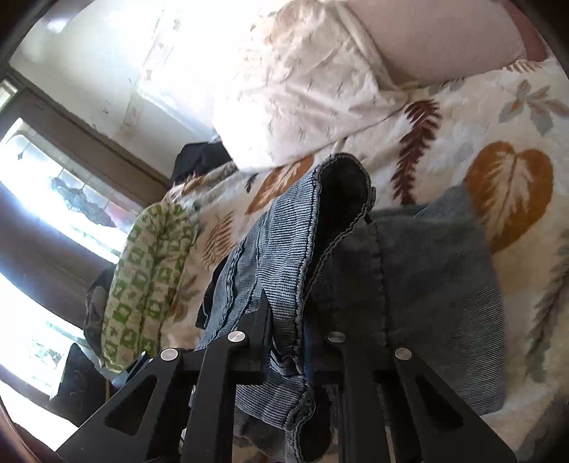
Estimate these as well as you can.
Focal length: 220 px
### Tell me the distance between the camera and the green-patterned cloth near (146, 278). Give it in millimetres.
In this image, the depth of the green-patterned cloth near (146, 278) is roughly 434mm.

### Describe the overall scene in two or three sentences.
A black gripper reaches over a soft surface covered in pale fabric with a brown and grey leaf print. Dark grey fabric lies in front of it, with part of it bunched up at the gripper. A green-patterned cloth lies to the left, and a bright area shows at the far left edge.

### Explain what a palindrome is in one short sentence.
A palindrome is a word or phrase that reads the same forwards and backwards.

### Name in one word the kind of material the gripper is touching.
Fabric

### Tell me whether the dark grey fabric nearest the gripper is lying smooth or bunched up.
It is bunched up, with part of it raised in a peak.

